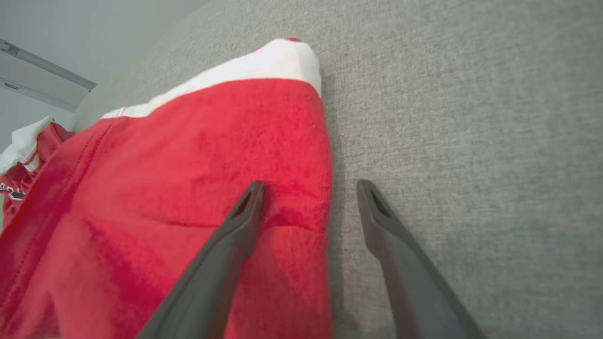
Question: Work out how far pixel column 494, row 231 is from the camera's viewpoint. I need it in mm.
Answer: About 74 millimetres

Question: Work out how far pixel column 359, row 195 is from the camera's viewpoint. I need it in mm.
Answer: About 93 millimetres

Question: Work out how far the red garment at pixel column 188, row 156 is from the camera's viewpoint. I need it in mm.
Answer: About 120 millimetres

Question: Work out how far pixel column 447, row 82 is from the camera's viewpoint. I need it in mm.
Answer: About 93 millimetres

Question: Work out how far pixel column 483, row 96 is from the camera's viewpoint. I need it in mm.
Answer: About 86 millimetres

